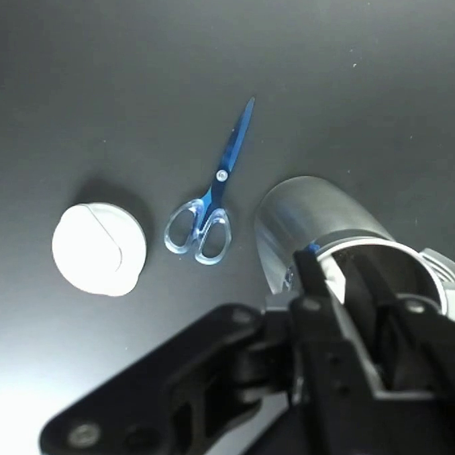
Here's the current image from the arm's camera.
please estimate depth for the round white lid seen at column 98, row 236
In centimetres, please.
From where the picture was taken, the round white lid seen at column 98, row 236 is about 46.1 cm away.
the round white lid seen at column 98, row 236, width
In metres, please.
The width of the round white lid seen at column 98, row 236 is 0.088 m.
